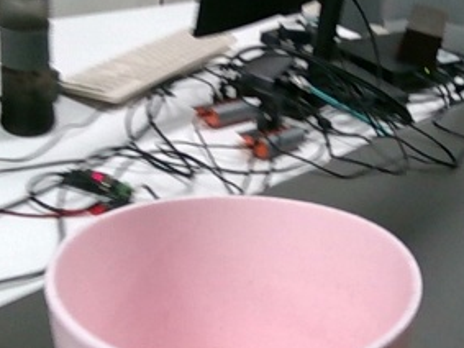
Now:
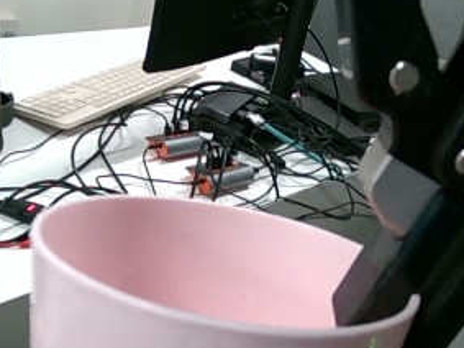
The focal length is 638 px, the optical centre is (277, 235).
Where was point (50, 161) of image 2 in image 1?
[105, 134]
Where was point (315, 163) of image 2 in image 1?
[361, 123]
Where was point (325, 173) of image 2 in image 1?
[372, 132]
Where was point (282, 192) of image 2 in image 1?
[335, 152]
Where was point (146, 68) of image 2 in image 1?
[198, 33]
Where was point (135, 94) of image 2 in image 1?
[176, 67]
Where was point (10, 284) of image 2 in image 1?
hidden
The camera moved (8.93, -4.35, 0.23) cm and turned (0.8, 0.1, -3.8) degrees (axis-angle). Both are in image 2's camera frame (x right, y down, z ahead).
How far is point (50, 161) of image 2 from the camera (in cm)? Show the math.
Match in image 1: (105, 134)
Lens distortion: small
Without the rotation = (105, 134) rotated by (-0.8, -0.1, 3.8) degrees = (111, 132)
Disparity in x = 111 − 50 = 61 px
Pixels from centre = 111 − 277 = -166 px
Depth = (focal length × move right − pixels from centre × move ahead) ÷ disparity = (638 × 8.93 − (-166) × 0.23) ÷ 61 = (5697.34 − (-38.18)) ÷ 61 = 5735.52 ÷ 61 = 94.0 cm
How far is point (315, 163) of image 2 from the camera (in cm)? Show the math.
Match in image 1: (361, 123)
Lens distortion: small
Without the rotation = (361, 123) rotated by (-0.8, -0.1, 3.8) degrees = (367, 138)
Disparity in x = 367 − 315 = 52 px
Pixels from centre = 367 − 277 = 90 px
Depth = (focal length × move right − pixels from centre × move ahead) ÷ disparity = (638 × 8.93 − 90 × 0.23) ÷ 52 = (5697.34 − 20.7) ÷ 52 = 5676.64 ÷ 52 = 109.2 cm
